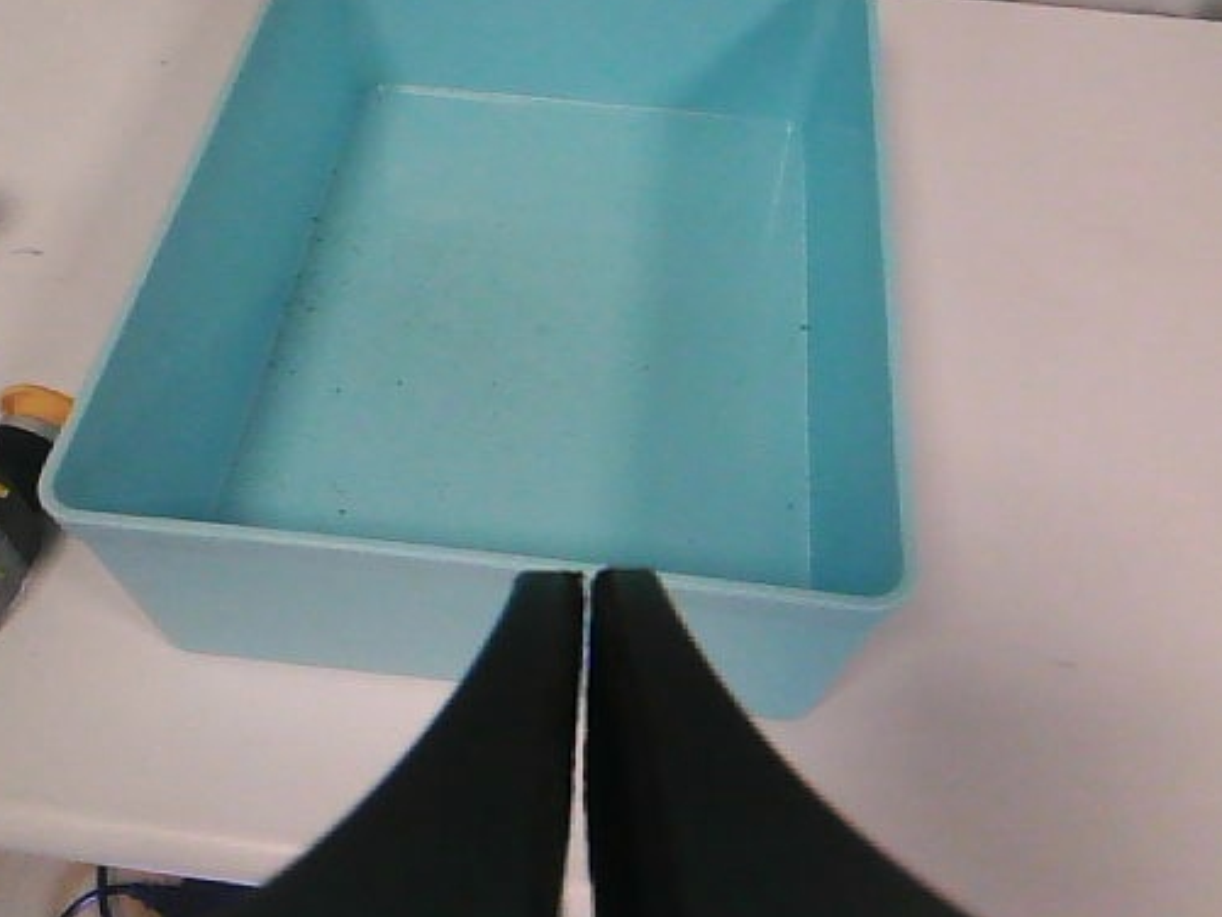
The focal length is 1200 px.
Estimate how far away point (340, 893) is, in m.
0.063
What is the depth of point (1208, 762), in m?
0.399
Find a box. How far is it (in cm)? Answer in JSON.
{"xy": [510, 286], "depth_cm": 50.8}
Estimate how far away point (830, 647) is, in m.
0.336
